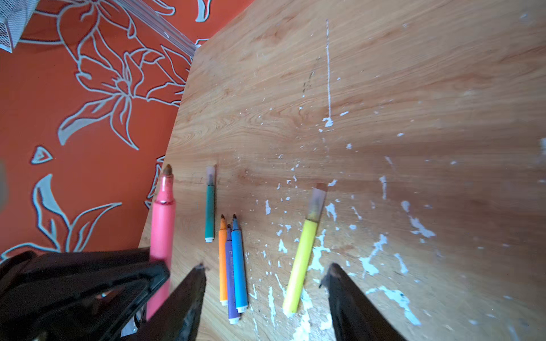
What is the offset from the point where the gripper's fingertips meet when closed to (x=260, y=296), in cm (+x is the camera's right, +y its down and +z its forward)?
(-0.7, 10.9, 15.4)

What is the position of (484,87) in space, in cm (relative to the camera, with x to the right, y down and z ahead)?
(18.3, -6.1, 16.0)

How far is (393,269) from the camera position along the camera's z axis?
0.168 metres

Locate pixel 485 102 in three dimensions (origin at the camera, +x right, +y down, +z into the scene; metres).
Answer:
(0.180, -0.048, 0.157)

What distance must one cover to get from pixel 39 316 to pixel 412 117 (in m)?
0.308

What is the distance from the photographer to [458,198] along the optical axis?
15.3 centimetres

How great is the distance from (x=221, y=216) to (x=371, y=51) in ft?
1.037

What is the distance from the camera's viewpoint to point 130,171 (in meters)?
0.595

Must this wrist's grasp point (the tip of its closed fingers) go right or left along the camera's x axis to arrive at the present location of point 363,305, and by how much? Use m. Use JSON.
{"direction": "right", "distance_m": 0.035}

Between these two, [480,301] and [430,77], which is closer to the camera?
[480,301]

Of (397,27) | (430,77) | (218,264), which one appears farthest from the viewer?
(218,264)

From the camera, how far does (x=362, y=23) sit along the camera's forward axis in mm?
257

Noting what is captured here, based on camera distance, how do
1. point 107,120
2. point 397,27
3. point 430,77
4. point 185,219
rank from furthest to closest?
point 107,120 > point 185,219 > point 397,27 > point 430,77

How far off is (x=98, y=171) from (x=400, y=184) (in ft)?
2.299

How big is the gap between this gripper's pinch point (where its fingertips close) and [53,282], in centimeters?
13.7

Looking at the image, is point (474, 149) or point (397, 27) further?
point (397, 27)

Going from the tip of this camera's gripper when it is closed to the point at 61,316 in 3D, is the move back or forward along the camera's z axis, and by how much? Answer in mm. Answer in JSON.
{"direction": "forward", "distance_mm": 24}

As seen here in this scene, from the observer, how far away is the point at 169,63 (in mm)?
686

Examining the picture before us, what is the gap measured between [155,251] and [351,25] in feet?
1.121

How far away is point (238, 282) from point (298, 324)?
93 mm

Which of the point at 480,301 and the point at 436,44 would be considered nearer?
the point at 480,301

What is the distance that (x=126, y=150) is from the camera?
0.589 metres

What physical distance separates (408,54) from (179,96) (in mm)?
707

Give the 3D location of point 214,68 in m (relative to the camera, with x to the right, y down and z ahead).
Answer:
(-0.151, -0.259, 0.549)

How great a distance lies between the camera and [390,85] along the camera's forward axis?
21.1cm

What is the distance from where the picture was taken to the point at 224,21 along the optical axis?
1.964 feet

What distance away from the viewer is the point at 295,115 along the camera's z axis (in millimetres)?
294
